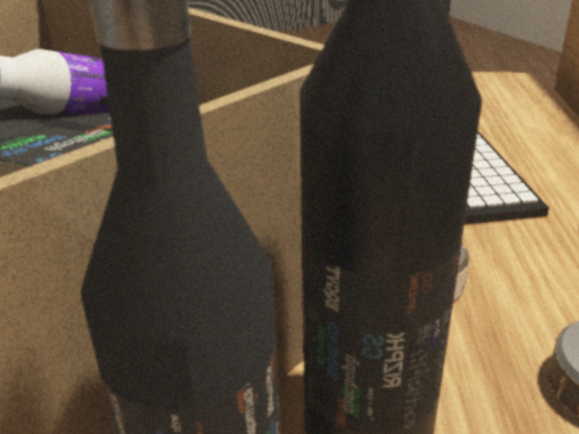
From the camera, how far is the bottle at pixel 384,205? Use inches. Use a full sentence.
The camera sees the bottle at pixel 384,205 at a depth of 11.5 in.
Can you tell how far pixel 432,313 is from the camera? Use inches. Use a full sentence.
From the look of it, pixel 432,313 is 13.2 in from the camera.
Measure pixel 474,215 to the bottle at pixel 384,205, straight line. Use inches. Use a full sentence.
In the real scene, pixel 474,215 and the bottle at pixel 384,205 are separated by 14.4 in, point to point.
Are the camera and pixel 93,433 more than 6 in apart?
Yes.
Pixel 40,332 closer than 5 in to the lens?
No.
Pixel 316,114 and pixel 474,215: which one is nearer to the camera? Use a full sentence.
Between pixel 316,114 and pixel 474,215, the lens is nearest to pixel 316,114.
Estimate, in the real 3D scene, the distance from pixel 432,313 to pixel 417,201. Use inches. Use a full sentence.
As the crow flies, pixel 432,313 to pixel 417,201 is 2.9 in.
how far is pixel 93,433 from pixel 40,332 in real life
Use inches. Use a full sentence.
The estimated distance from pixel 93,433 to pixel 40,332 is 3.1 in.
